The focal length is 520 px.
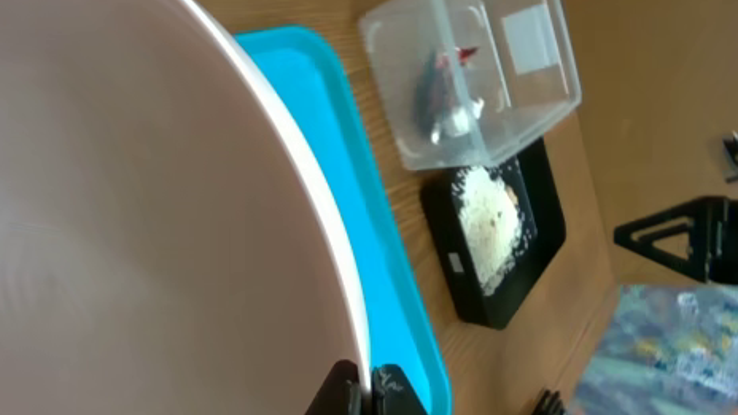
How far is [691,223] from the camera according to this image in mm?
424

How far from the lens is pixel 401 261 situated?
492mm

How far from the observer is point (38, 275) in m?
0.164

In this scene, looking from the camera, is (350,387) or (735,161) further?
(735,161)

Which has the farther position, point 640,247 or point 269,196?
point 640,247

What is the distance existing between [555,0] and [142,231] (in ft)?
2.203

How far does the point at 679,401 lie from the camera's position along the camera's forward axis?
3.707 feet

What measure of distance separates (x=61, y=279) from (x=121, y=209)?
0.037 meters

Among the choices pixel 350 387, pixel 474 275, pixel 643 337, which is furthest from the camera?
pixel 643 337

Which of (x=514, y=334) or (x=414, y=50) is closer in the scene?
(x=414, y=50)

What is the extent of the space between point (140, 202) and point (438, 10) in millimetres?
365

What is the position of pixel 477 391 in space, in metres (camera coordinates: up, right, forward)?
(-0.213, 0.126, 0.598)

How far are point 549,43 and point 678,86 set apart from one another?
1.200 ft

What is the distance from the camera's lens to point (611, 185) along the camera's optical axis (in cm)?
102.6

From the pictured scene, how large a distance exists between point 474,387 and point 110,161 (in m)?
0.536

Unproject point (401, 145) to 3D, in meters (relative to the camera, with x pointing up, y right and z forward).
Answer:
(0.064, 0.033, 0.532)

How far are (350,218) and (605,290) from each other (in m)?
0.738

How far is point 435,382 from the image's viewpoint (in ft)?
1.705

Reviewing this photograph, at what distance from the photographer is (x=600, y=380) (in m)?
1.213

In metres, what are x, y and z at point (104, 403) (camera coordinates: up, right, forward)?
(-0.062, -0.084, 0.163)

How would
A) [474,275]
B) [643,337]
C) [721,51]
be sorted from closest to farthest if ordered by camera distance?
[474,275]
[721,51]
[643,337]

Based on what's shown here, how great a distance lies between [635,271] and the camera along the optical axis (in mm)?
1070

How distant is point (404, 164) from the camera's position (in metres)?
0.534
